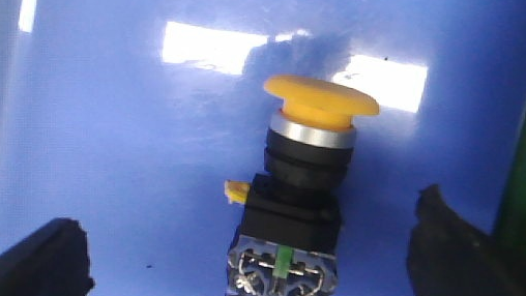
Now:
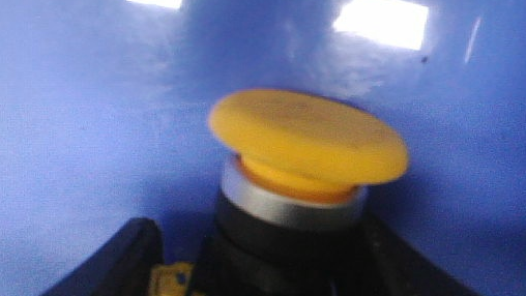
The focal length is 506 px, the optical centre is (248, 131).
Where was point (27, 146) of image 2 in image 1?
[129, 116]
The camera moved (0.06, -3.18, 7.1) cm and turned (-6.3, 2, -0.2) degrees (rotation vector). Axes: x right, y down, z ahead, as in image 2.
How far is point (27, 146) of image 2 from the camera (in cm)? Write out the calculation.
In image 1: (129, 116)
Lens distortion: small
Without the rotation = (129, 116) rotated by (6.3, -2, 0.2) degrees = (109, 59)
Shift in y = 59 - 146 = -87 px
Pixels from centre = 59 - 131 = -72 px
Depth = (focal length * move down - pixels from centre * move ahead) / shift = (506 * (-3.18) - (-72) * 7.1) / (-87) = (-1609.08 - (-511.2)) / (-87) = -1097.88 / (-87) = 12.6 cm
